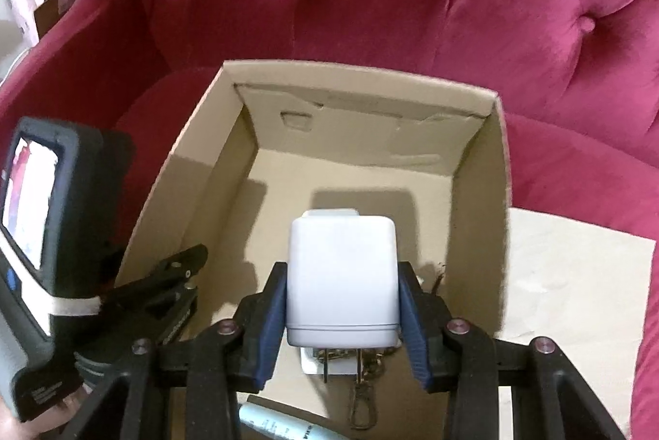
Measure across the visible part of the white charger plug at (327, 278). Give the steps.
Physical size ≈ 3.9 cm
Opposite edges: (287, 278), (397, 278)
Size in pixels = 397 − 287 = 110 px
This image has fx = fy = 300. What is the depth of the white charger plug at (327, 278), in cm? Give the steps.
Distance from the camera = focal length × physical size ÷ size in pixels = 300 × 3.9 ÷ 110 = 10.6 cm
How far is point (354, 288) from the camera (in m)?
0.100
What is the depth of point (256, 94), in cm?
24.0
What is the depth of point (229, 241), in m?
0.266
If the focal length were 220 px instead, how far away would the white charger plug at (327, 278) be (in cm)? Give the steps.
Distance from the camera = focal length × physical size ÷ size in pixels = 220 × 3.9 ÷ 110 = 7.8 cm
